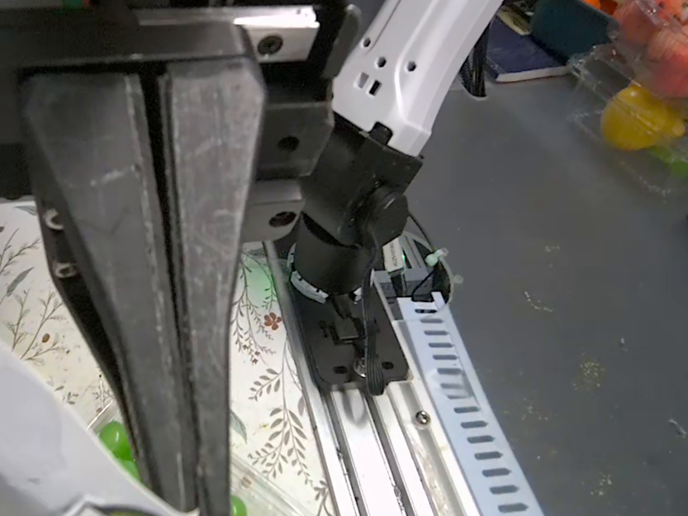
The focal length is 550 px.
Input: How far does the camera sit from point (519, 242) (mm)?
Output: Seen from the camera, point (519, 242) lies at a depth of 578 mm.
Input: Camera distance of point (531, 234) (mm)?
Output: The distance between the camera and point (531, 234) comes out to 588 mm.
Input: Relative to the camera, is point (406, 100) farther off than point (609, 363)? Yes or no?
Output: No.
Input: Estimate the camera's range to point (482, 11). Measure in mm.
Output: From where the picture was taken, point (482, 11) is about 370 mm away.
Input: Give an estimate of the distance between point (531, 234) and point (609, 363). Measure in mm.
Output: The distance from point (531, 234) to point (609, 363) is 130 mm.
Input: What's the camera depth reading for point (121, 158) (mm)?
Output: In camera coordinates, point (121, 158) has a depth of 91 mm.
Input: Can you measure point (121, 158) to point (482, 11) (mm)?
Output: Between point (121, 158) and point (482, 11), the distance is 325 mm.
